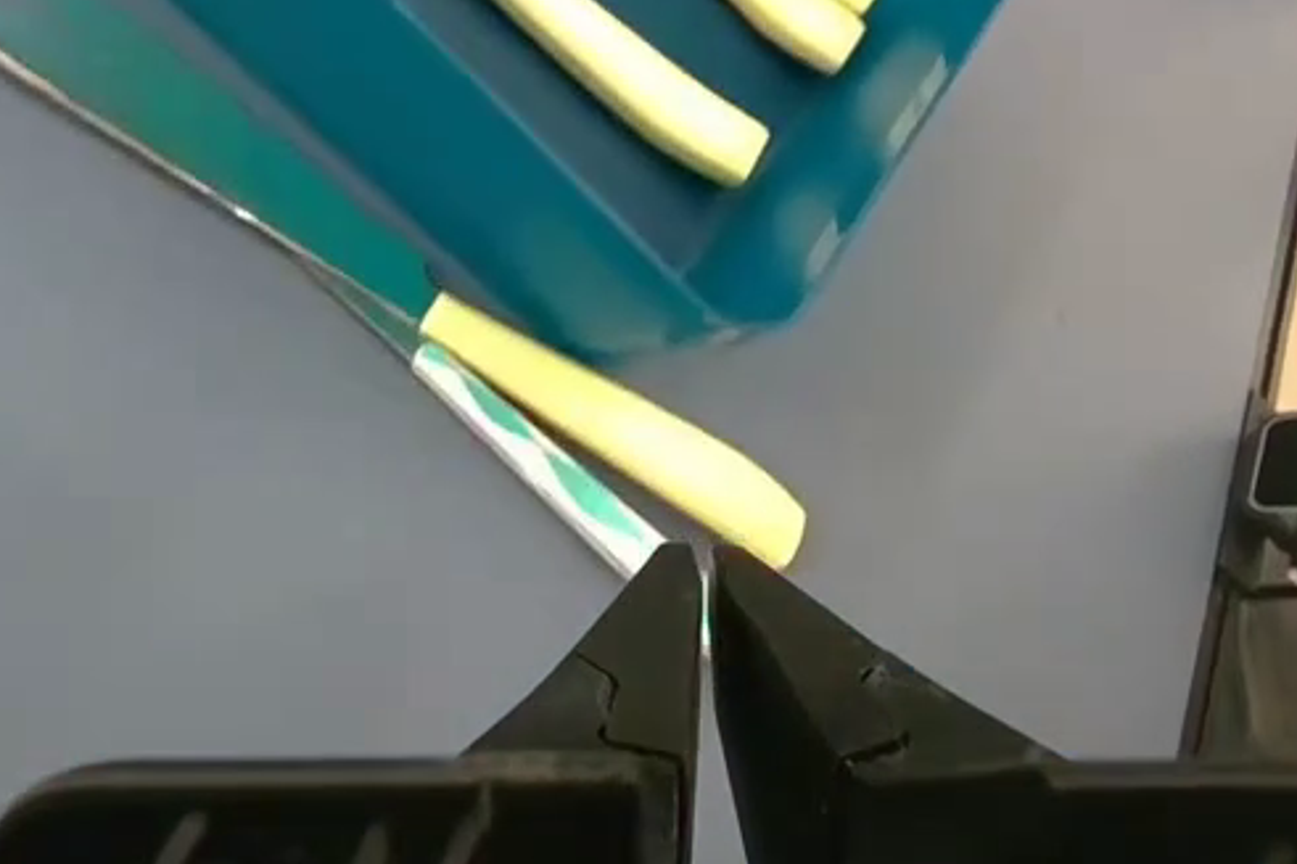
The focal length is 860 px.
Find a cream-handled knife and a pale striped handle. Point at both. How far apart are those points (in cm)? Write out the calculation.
Cream-handled knife: pixel (75, 48), depth ≈ 16.7 cm
Pale striped handle: pixel (614, 529), depth ≈ 20.1 cm
Difference across the image ≈ 14.5 cm
Depth difference = 20.1 - 16.7 = 3.4 cm
Distance = sqrt(difference across the image^2 + depth difference^2) = sqrt(14.5^2 + 3.4^2) = 14.9 cm
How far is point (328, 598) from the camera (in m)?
0.176
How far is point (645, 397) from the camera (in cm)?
21.6
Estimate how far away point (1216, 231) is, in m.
0.349
